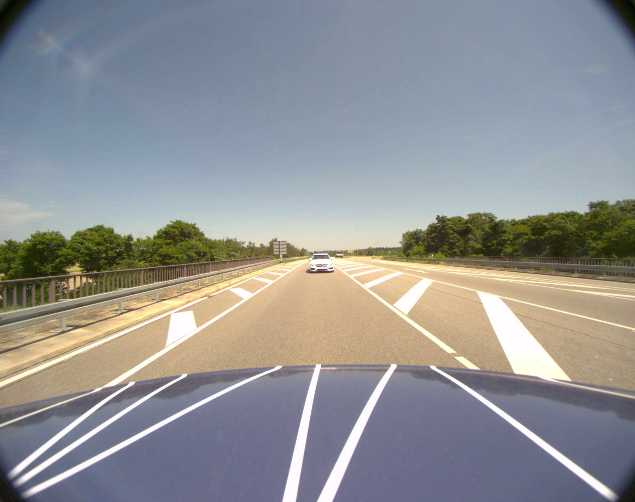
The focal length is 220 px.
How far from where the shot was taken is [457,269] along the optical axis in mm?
20231

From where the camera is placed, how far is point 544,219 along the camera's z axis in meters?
39.3

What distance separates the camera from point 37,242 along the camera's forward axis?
33.0m

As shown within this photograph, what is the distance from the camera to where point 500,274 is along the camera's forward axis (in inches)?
609

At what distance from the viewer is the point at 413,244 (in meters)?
55.4

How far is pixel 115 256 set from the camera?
39.7 meters

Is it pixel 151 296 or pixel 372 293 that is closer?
pixel 151 296

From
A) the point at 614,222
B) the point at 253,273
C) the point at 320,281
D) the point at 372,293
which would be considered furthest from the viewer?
the point at 614,222

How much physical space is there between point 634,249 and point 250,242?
54.0 metres

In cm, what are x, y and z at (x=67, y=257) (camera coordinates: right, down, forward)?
(-3771, 59, 3350)

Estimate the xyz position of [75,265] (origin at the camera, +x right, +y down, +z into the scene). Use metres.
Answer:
(-42.04, 2.05, 38.46)

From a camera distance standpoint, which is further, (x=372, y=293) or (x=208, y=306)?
(x=372, y=293)

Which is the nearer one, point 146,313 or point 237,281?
point 146,313

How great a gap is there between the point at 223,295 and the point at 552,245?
5890 centimetres

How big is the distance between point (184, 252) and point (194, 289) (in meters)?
28.8

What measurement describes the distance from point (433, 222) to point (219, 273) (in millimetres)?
42667

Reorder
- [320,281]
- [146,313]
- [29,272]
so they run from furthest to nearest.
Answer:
[29,272] → [320,281] → [146,313]

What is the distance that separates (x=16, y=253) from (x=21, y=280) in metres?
4.29

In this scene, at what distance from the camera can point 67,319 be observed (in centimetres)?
428

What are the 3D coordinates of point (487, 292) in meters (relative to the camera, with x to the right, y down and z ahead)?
(6.57, 1.52, 8.67)

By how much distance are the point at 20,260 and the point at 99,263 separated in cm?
1130

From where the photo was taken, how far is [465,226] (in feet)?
171

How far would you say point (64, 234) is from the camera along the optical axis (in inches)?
1413
